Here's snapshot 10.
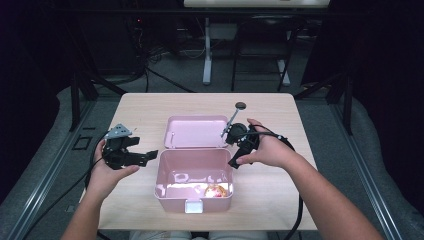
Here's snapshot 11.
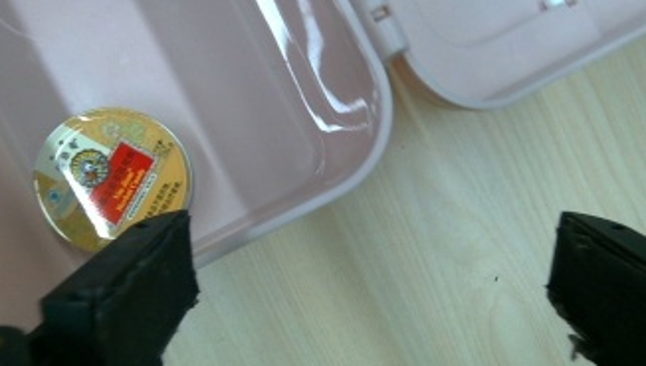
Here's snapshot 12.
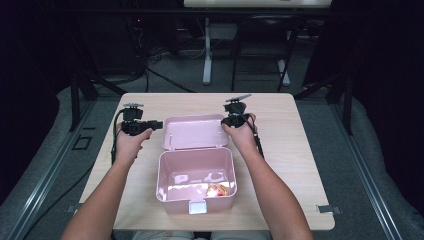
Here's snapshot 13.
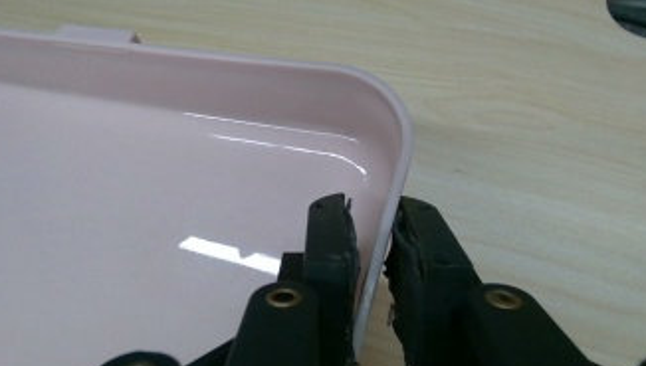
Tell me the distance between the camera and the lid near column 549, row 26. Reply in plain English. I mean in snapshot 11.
15.1 centimetres or so.
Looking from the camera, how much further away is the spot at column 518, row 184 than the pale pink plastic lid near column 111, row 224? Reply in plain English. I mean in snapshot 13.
Roughly 4.8 centimetres.
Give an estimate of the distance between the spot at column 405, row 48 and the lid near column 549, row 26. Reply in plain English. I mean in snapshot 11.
Somewhere around 7.1 centimetres.
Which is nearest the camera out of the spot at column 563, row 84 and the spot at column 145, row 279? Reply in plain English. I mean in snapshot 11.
The spot at column 145, row 279.
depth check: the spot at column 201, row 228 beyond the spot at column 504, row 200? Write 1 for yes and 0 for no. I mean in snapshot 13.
0
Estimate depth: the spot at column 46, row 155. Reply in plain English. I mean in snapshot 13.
I'd estimate 17.0 centimetres.
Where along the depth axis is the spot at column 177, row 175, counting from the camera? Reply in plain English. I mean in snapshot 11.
Its depth is about 21.1 centimetres.
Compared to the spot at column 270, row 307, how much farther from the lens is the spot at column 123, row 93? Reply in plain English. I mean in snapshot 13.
Close to 9.9 centimetres.
